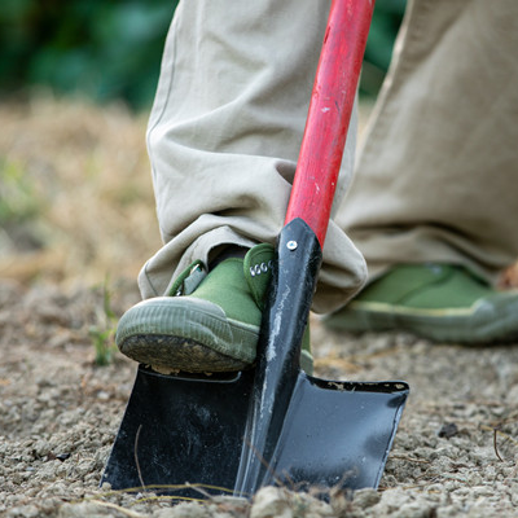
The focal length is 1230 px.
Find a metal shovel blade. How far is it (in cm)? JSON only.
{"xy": [258, 411], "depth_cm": 88.1}
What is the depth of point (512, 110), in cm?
117.3
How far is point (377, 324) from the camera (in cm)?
125.9
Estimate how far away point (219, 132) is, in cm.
92.9
